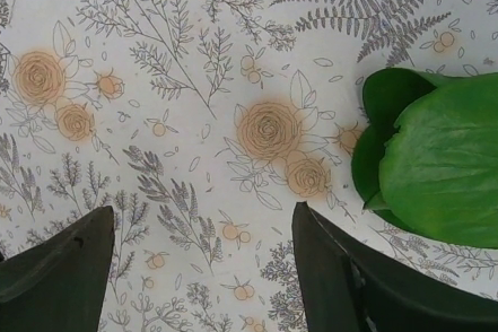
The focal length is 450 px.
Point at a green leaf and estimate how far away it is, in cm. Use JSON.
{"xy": [473, 166], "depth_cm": 22.1}
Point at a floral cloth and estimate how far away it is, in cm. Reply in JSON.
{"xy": [155, 50], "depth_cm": 30.7}
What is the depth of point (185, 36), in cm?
30.2
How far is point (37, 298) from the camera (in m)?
0.084
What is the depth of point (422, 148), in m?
0.224
